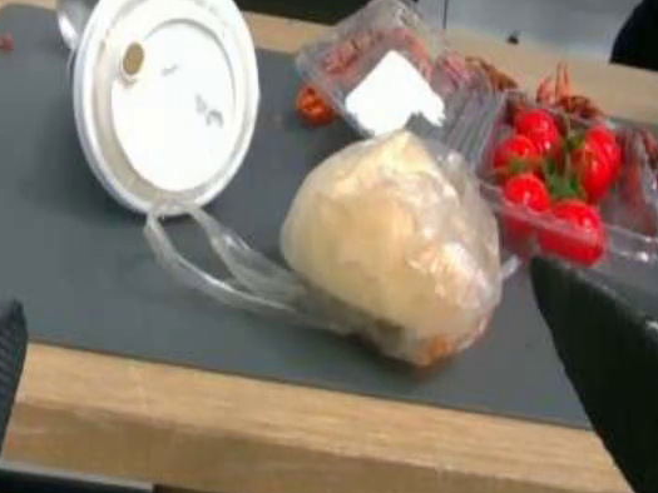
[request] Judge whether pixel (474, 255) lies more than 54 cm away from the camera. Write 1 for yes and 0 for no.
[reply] 0
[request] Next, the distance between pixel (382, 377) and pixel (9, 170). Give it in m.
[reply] About 0.201 m.
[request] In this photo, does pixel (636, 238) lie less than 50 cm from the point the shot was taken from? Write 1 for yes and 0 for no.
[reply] 1
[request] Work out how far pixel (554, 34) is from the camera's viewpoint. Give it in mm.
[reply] Approximately 2981 mm.
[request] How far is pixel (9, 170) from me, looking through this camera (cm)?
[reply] It's about 29.0 cm away.
